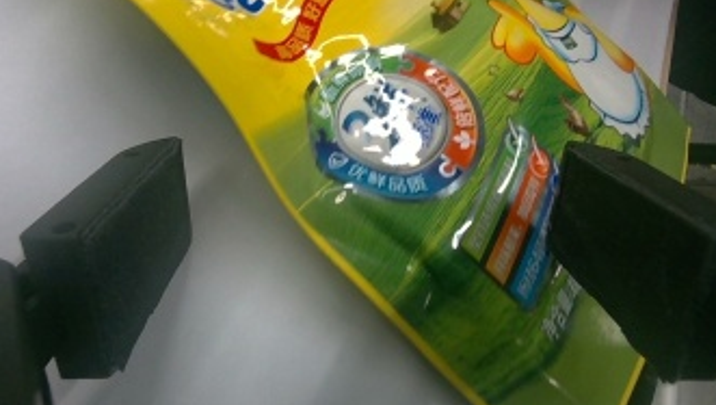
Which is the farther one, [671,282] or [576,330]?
[576,330]

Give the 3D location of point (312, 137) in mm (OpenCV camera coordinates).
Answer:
(-9, -13, 93)

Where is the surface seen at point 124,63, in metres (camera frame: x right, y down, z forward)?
(-0.058, -0.034, 0.112)

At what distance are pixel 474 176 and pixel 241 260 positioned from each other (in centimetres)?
5.4

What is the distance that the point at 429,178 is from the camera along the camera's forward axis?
0.100 metres

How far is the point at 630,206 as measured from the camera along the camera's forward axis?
0.078m

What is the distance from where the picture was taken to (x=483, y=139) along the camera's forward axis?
107 millimetres

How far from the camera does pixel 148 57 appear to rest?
0.115 m

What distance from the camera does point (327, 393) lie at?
0.325 feet

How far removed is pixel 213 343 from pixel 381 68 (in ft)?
0.221

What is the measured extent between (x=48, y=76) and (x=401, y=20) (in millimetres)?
83

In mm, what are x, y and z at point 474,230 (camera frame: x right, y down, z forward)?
(24, 6, 100)

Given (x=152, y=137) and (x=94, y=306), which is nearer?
(x=94, y=306)

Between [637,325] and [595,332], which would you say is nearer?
[637,325]

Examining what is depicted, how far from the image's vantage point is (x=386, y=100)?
0.102 meters

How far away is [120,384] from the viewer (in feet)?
0.280

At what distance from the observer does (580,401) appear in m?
0.106

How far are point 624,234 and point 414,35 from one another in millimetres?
61

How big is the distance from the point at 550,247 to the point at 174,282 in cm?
7.8

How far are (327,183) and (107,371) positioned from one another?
0.155 feet

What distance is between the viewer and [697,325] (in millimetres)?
69
